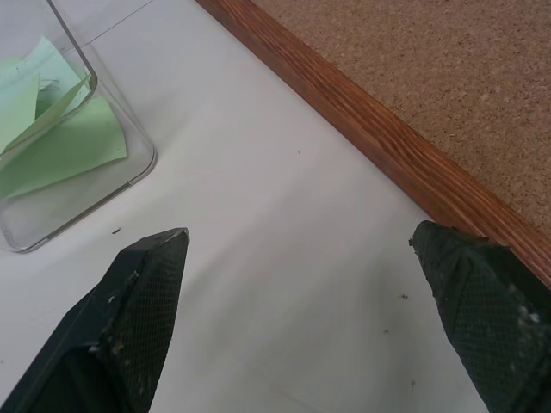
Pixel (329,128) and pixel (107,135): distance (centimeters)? 12.7
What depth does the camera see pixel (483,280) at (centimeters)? 7.0
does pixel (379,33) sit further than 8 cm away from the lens Yep
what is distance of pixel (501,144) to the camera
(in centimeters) 14.6
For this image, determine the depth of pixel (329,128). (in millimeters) 181
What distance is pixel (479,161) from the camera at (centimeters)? 14.5
